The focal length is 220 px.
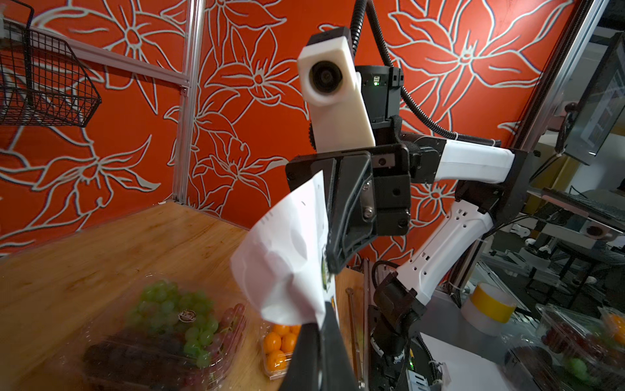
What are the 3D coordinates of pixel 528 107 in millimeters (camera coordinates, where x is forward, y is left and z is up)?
(592, -575, 207)

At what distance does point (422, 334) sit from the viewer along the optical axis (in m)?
0.522

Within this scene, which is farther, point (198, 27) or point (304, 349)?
point (198, 27)

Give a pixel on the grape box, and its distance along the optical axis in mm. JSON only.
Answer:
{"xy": [162, 325], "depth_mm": 315}

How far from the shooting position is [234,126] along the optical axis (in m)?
0.778

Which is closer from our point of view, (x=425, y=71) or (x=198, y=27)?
(x=425, y=71)

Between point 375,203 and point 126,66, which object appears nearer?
point 375,203

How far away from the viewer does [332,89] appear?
15.4 cm

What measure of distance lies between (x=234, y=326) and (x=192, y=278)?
0.662 ft

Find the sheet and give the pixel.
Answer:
(286, 257)

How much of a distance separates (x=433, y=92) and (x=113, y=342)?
2.705 ft

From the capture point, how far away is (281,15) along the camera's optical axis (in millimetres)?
676

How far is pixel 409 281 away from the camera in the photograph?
0.414 m

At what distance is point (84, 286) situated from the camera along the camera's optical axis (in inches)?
16.23

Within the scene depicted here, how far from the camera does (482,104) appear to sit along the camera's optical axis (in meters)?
0.611

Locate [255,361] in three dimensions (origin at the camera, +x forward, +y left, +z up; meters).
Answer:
(0.370, 0.104, -0.274)

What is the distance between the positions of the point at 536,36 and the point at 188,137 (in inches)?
42.50

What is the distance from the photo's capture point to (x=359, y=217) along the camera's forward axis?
0.579ft

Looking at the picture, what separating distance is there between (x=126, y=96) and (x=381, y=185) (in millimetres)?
727
